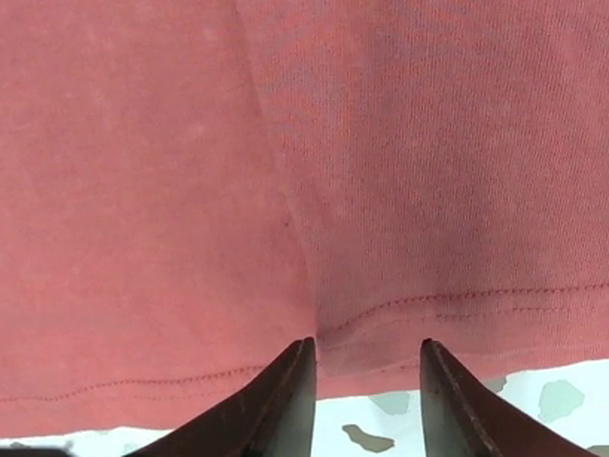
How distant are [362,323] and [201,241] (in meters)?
0.049

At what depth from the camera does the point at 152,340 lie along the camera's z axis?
183mm

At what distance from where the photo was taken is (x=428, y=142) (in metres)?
0.137

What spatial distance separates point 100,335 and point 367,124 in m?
0.107

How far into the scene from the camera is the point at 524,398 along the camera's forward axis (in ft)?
0.581

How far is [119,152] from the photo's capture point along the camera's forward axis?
5.94 inches

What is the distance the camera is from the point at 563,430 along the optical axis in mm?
183

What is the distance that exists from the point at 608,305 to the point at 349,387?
0.080 m

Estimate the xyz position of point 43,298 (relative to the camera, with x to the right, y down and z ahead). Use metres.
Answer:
(-0.076, 0.021, 0.180)

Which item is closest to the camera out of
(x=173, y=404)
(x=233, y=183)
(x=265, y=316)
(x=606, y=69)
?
(x=606, y=69)

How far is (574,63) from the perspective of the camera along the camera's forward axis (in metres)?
0.122

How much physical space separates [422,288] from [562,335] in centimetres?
4.2

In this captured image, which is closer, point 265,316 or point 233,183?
point 233,183

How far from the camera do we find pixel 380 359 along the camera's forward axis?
16.7 cm

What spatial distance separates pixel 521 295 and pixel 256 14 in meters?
0.093

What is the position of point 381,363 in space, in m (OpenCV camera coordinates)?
(0.023, 0.040, 0.168)

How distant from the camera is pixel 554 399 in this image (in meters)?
0.176

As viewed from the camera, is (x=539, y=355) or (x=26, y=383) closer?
(x=539, y=355)

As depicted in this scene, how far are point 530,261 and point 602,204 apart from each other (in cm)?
2.2

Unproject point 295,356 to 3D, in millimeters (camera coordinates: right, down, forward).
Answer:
(-2, 28, 126)

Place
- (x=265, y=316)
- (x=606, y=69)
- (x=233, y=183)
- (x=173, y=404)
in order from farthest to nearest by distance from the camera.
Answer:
(x=173, y=404) > (x=265, y=316) > (x=233, y=183) > (x=606, y=69)

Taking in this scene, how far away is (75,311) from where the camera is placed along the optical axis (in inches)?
7.13
